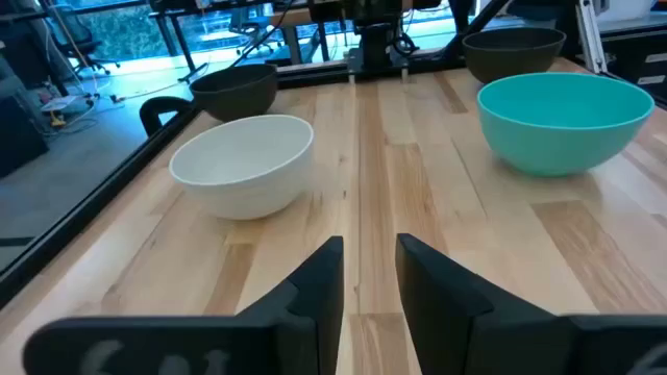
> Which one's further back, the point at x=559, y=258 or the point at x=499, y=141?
point at x=499, y=141
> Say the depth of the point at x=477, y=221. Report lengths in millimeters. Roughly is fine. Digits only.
314
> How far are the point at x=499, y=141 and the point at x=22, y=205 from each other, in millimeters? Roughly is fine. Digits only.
3033
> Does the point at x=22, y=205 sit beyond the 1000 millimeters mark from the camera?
Yes
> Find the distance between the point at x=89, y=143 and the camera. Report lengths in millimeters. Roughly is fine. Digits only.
3092
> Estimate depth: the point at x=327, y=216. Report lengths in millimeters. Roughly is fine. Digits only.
351
